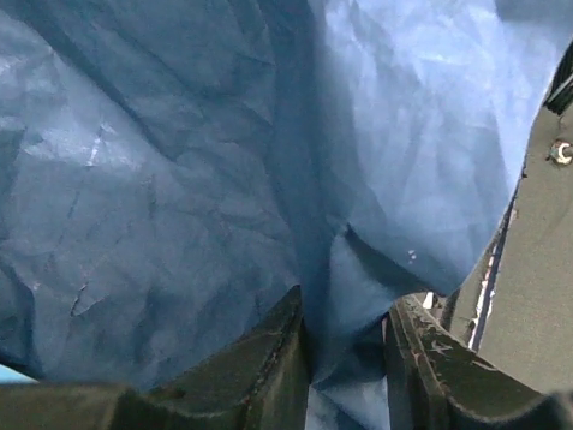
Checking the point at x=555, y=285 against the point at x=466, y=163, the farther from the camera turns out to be the point at x=555, y=285.
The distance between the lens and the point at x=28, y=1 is 5.6 inches.
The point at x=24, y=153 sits 5.7 inches from the camera.
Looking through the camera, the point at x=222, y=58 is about 5.4 inches away.
